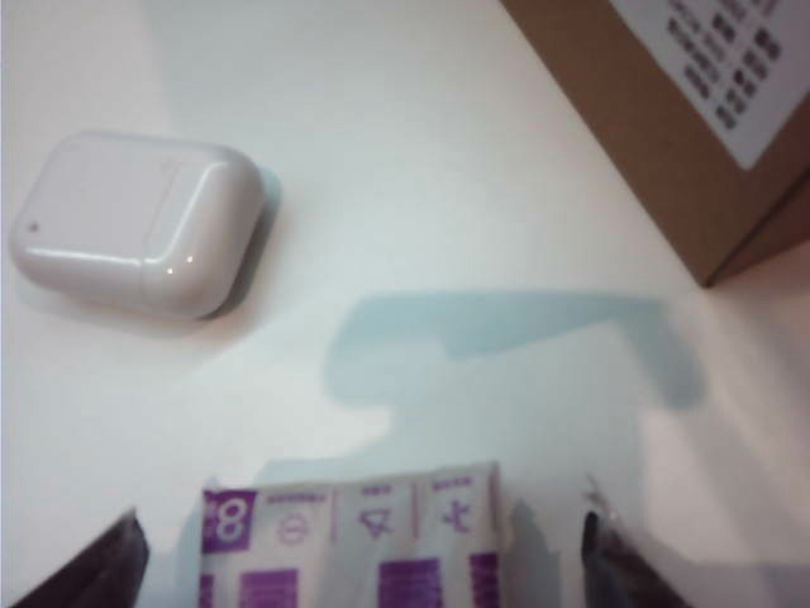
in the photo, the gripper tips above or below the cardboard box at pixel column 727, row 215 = Below
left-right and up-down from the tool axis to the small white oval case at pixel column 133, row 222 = Left by 5.3 cm and up by 3.4 cm
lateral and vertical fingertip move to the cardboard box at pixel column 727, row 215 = Right by 6.8 cm and up by 4.1 cm
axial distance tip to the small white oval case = 5.5 cm
